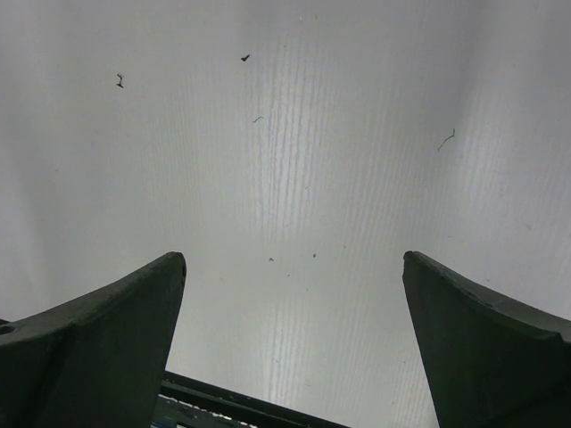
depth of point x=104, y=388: 9 centimeters.
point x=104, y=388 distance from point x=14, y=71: 37 centimeters.
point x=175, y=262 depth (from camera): 14 centimeters.
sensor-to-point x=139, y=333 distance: 11 centimeters.
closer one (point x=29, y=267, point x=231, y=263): Point x=231, y=263.
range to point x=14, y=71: 35 centimeters.
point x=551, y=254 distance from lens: 26 centimeters.
